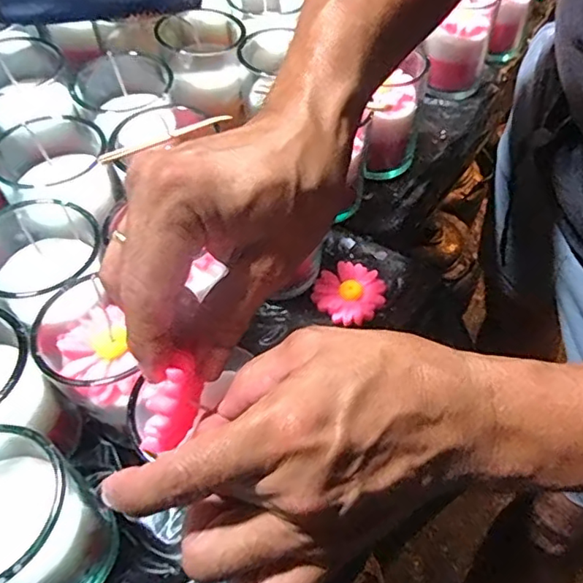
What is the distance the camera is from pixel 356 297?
0.409 metres

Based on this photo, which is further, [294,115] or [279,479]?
[294,115]

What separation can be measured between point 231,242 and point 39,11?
1.043 feet

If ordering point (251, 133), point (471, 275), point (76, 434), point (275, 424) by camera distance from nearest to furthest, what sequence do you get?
point (275, 424) → point (251, 133) → point (76, 434) → point (471, 275)

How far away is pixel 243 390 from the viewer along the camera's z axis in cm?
25.4

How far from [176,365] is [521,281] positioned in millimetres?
428

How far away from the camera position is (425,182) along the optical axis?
485 millimetres

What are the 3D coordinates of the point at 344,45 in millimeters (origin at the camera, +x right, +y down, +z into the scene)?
(27, -120, 274)

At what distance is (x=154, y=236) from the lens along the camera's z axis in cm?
23.0

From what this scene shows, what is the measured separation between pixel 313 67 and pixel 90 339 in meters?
0.186

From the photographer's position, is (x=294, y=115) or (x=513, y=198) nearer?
(x=294, y=115)

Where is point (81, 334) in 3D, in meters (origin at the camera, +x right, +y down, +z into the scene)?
(-0.114, 0.023, 0.322)

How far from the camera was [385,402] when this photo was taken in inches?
8.14

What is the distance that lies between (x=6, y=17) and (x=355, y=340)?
39.3cm

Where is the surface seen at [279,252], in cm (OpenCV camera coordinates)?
(-0.5, -1.7, 24.9)

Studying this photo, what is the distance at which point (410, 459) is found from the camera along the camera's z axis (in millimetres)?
209

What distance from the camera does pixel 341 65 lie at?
273 millimetres

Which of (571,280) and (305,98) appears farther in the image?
(571,280)

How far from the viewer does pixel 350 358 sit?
8.46 inches

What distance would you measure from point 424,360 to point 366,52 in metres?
0.161

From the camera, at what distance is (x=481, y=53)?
1.745ft

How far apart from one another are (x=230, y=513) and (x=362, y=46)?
22.4 cm

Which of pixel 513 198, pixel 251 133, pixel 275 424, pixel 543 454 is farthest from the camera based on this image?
pixel 513 198
